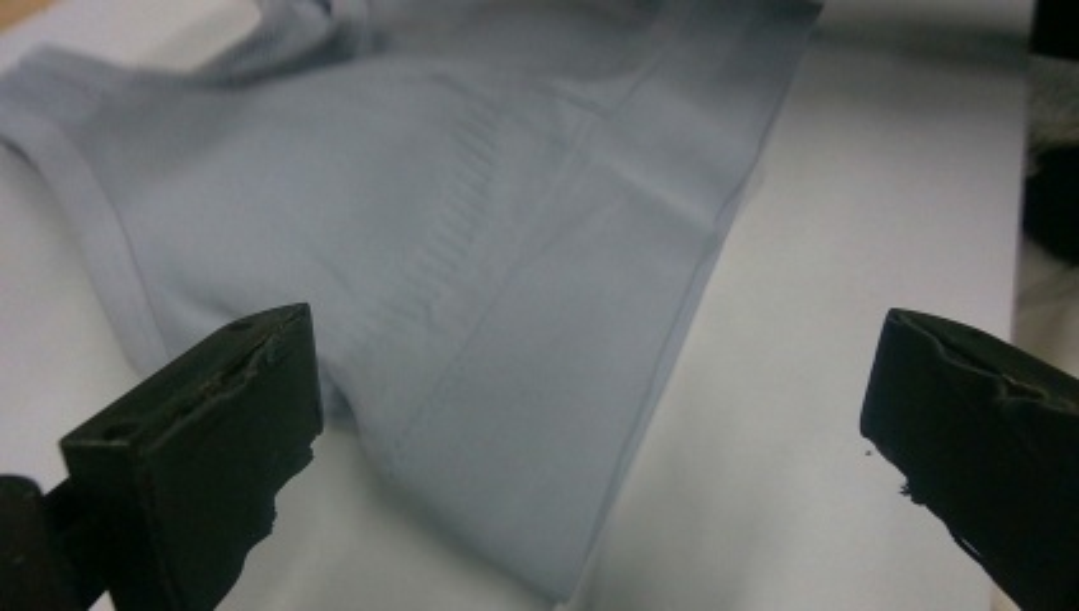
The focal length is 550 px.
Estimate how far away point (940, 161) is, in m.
0.236
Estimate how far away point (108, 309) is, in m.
0.157
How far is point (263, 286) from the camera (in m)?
0.164
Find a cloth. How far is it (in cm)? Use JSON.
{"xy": [446, 255], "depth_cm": 18.2}
